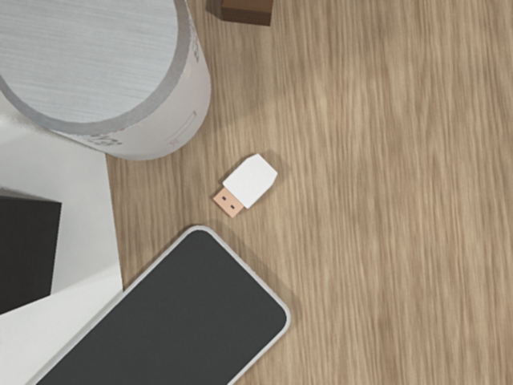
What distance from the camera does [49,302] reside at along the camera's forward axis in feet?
1.065

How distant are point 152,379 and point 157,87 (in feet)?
0.538

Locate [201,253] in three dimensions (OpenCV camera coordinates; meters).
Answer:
(-0.028, 0.031, 0.317)

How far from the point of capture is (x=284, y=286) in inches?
12.82

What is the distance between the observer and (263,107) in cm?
32.9

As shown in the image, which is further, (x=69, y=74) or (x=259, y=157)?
(x=259, y=157)

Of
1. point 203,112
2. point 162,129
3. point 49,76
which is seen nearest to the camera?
point 49,76

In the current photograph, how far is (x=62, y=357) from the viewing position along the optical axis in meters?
0.316

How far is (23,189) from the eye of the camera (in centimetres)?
32.7

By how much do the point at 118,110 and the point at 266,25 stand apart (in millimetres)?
136

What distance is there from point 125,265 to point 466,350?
18.3cm

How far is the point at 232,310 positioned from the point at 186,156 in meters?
0.083

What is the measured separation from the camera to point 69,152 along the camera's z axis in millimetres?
327

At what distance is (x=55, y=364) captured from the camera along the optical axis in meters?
0.315

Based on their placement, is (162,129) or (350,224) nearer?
(162,129)

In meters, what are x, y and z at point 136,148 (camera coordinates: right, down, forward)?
(-0.052, -0.019, 0.273)

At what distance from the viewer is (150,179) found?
0.328 metres
